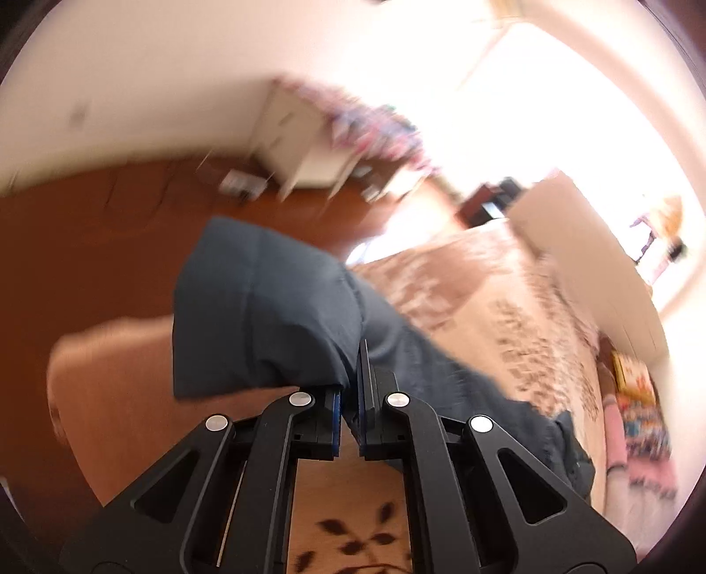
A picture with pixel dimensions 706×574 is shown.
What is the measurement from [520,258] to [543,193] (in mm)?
724

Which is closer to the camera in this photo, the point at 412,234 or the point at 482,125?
the point at 412,234

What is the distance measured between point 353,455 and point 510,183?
138.15 inches

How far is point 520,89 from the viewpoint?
1884mm

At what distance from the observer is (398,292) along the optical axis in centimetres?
41.7

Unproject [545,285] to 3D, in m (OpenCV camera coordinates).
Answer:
(1.072, 0.021, 1.188)

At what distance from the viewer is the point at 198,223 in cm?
95.5

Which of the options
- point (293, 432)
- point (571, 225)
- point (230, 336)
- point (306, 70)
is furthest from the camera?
point (571, 225)

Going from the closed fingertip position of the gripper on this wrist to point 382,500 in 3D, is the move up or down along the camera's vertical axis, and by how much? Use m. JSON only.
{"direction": "down", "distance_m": 0.165}

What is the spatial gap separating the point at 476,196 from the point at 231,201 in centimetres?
255.8

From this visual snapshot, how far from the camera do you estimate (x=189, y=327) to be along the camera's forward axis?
3.79 inches

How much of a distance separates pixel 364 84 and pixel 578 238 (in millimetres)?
1779

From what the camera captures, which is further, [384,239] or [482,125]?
[482,125]

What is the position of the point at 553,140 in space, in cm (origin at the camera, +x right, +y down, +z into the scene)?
(231.7, -160.7, 207.9)

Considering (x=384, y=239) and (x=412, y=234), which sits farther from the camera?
(x=412, y=234)

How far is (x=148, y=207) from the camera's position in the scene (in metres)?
0.85

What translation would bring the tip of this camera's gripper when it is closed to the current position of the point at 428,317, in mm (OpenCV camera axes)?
(125, 21, 279)

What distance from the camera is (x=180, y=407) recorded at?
0.528 ft

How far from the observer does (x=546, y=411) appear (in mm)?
422

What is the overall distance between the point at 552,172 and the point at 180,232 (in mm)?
2185

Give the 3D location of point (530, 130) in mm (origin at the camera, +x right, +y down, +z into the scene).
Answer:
(2060, -1726, 2186)

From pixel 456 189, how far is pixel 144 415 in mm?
3848

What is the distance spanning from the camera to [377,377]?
0.09m

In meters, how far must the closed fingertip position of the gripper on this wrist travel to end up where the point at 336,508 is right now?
0.15

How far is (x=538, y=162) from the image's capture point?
2.37m

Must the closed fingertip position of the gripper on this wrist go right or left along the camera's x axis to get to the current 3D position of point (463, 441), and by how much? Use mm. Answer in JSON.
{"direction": "right", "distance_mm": 33}

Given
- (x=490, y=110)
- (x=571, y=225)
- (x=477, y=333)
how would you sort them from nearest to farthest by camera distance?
(x=477, y=333), (x=571, y=225), (x=490, y=110)
